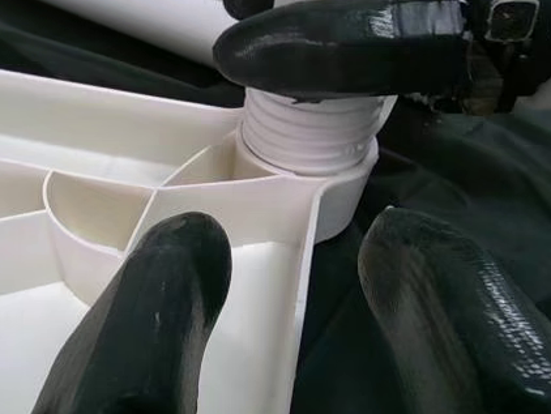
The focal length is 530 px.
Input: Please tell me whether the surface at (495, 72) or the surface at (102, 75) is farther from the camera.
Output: surface at (102, 75)
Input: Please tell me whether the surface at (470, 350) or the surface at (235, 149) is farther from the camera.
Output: surface at (235, 149)
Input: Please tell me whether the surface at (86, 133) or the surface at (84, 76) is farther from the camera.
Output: surface at (84, 76)
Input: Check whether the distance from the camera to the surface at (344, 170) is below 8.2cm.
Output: nope
